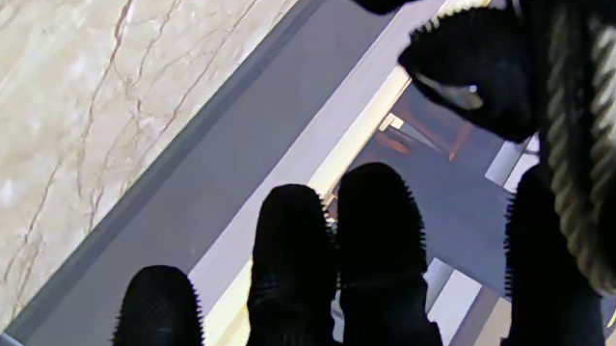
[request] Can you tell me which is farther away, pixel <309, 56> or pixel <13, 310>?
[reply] Pixel <309, 56>.
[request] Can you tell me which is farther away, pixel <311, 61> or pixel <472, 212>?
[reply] Pixel <311, 61>.
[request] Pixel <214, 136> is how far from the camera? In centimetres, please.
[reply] 48 cm.
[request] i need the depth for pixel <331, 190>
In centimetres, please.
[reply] 45 cm.
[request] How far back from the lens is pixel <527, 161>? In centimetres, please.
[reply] 45 cm.
